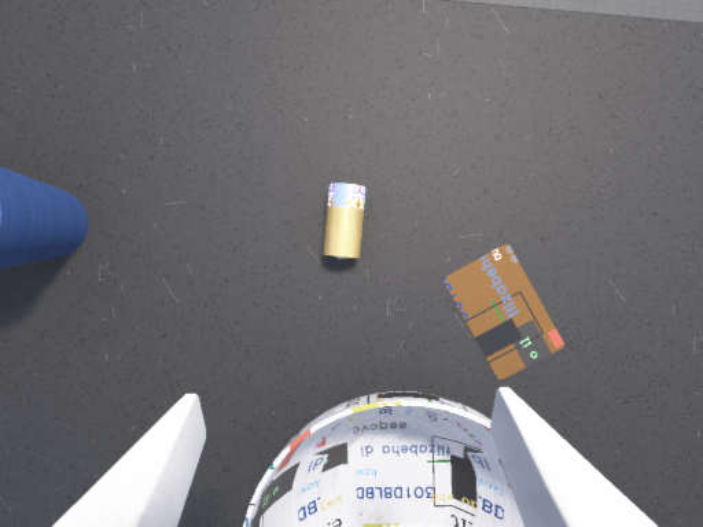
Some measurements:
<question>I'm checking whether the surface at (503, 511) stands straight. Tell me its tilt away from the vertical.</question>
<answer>36°</answer>
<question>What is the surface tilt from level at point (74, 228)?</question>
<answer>83°</answer>
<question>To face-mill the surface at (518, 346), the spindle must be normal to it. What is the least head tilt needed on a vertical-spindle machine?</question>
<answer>0°</answer>
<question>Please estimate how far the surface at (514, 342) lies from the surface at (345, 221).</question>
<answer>0.151 m</answer>
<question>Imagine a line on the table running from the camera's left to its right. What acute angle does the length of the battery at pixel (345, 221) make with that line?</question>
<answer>85°</answer>
